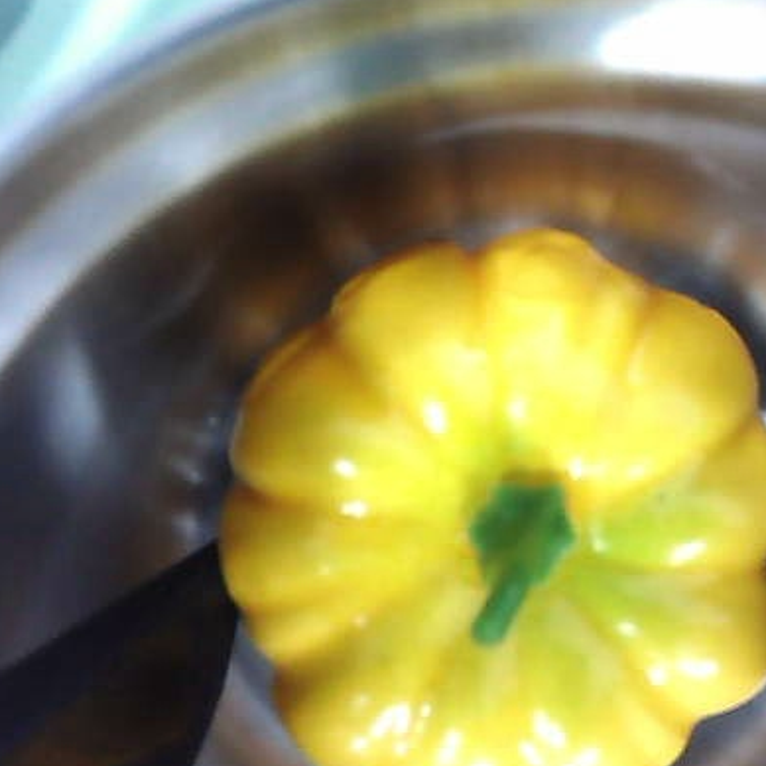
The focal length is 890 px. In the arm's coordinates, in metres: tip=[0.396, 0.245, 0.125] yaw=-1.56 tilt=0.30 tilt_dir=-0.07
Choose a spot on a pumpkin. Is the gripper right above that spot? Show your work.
Pumpkin: pixel (507, 522)
Going straight down, the gripper lands at: (509, 564)
Offset right in the image ≈ -0.001 m
Offset up in the image ≈ 0.012 m
Image right, in the arm's axes = (cos(yaw), sin(yaw)) = (cos(-1.56), sin(-1.56)) = (0.011, -1.000)
Image up, in the arm's axes = (-sin(yaw), cos(yaw)) = (1.000, 0.011)
Move = offset right × image right + offset up × image up = -0.001 × (0.011, -1.000) + 0.012 × (1.000, 0.011) = (0.012, 0.001) m
New position = tip + move = (0.396, 0.245) + (0.012, 0.001) = (0.408, 0.246) m
Length of the move = √(0.012² + 0.001²) = 0.012 m
Lined up (within 0.02 m)? 0.012 < 0.02, so yes
